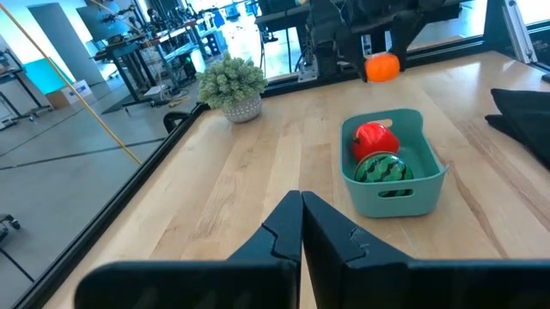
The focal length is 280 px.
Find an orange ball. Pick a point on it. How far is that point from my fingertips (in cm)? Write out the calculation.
Where the fingertips would meet: at (302, 205), depth ≈ 11.0 cm
Orange ball: at (382, 67), depth ≈ 40.5 cm
Forward = object depth − fingertip depth = 40.5 − 11.0 = 29.5 cm
Right of the fingertips ≈ 14.4 cm
Down from the fingertips ≈ -15.1 cm
Straight-line distance = √(forward² + right² + down²) = √(29.5² + 14.4² + (-15.1)²) = 36.1 cm
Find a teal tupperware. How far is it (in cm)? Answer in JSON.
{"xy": [417, 204], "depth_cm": 28.7}
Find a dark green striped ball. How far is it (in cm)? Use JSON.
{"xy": [382, 168], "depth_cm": 29.3}
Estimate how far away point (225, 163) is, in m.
0.500
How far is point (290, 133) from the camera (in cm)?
53.2
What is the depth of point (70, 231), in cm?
190.7
